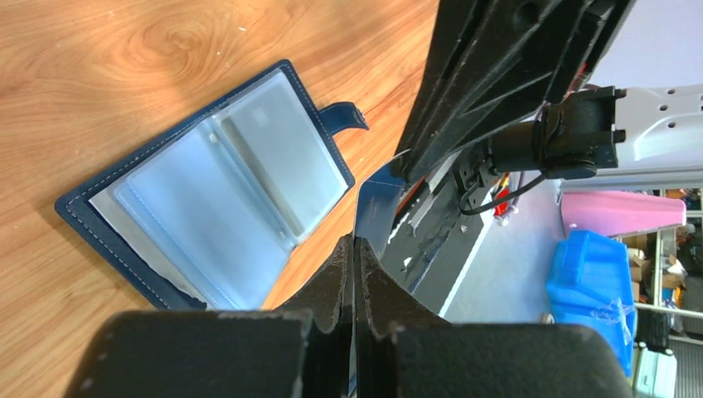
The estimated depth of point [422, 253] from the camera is 361mm.
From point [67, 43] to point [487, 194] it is 436mm.
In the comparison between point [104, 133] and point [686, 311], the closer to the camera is point [104, 133].
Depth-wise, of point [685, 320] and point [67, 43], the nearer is point [67, 43].
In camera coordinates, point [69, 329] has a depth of 154mm.
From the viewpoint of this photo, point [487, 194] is 469mm away.
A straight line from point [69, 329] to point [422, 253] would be 281mm long.
